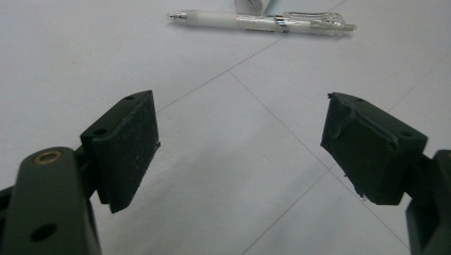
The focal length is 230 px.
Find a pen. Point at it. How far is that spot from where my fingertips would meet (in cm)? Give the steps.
Where the fingertips would meet: at (235, 117), depth ≈ 10.8 cm
Pen: at (323, 23), depth ≈ 18.4 cm
Ahead = object depth - fingertip depth = 18.4 - 10.8 = 7.6 cm
Right of the fingertips ≈ 7.4 cm
Down from the fingertips ≈ -7.9 cm
Straight-line distance = √(ahead² + right² + down²) = √(7.6² + 7.4² + (-7.9)²) = 13.2 cm
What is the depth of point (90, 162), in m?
0.071
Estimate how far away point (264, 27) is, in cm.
18.2
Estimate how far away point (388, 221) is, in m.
0.123
